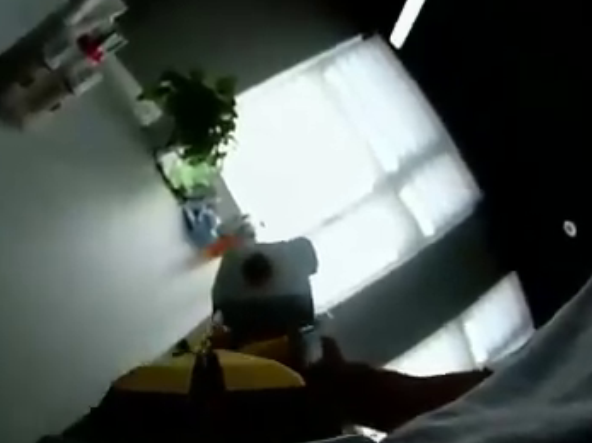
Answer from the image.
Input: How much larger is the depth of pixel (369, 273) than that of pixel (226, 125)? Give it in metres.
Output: 1.41
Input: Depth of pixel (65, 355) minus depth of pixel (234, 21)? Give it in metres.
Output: -2.41
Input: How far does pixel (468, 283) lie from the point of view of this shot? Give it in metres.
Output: 2.74
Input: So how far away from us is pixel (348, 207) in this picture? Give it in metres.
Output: 2.71
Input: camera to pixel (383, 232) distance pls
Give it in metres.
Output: 2.71
